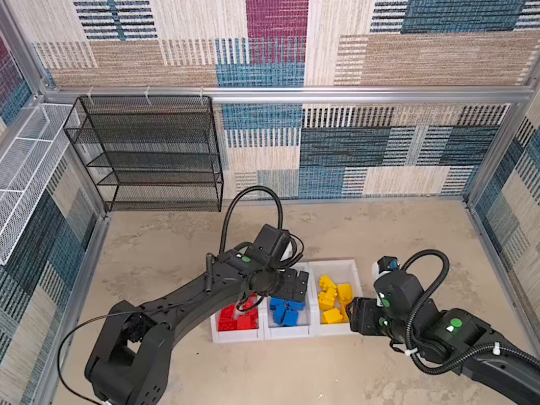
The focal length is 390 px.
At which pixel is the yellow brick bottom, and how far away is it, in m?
(331, 317), 0.930 m
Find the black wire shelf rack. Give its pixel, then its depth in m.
(143, 153), 1.118 m
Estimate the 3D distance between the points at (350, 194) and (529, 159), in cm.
49.0
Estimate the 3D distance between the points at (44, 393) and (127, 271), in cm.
34.5
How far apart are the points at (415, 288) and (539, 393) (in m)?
0.197
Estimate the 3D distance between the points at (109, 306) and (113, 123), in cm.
49.0
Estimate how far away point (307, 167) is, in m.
1.180
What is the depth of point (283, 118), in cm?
104.3
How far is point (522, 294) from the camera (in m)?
1.037
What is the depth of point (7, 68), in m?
0.845
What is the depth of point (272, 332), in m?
0.905
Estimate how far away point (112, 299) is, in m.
1.026
